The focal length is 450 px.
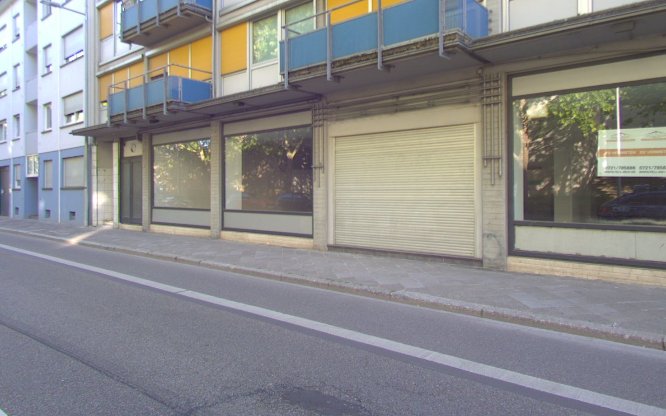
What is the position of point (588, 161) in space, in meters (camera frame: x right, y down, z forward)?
(7.69, -1.37, 14.06)

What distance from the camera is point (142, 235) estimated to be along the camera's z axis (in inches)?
587

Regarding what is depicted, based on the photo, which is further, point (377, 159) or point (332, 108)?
point (332, 108)

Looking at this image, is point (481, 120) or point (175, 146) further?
point (175, 146)

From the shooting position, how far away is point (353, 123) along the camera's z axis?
32.8ft

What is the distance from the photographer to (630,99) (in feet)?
27.1

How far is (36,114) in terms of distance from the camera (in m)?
23.9

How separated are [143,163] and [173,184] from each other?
1.28 meters

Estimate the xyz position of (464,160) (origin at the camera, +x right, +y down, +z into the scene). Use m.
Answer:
(2.42, -0.86, 8.48)

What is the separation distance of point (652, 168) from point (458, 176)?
9.49 feet

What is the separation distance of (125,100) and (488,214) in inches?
432

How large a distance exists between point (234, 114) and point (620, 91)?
28.8 feet

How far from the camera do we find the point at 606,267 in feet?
23.6

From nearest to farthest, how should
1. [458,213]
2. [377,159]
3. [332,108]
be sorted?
[458,213]
[377,159]
[332,108]

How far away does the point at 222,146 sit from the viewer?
12897 mm

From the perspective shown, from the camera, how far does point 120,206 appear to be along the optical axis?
16662 mm

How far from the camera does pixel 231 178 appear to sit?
13.2 metres

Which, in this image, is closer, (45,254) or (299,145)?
(45,254)

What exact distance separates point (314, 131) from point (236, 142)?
12.2ft

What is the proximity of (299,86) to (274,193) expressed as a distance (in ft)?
36.5

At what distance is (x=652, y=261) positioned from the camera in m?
6.86

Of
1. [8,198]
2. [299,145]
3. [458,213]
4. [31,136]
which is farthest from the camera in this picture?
[8,198]

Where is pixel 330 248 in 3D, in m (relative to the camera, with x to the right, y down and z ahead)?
(-0.07, 0.90, 10.47)
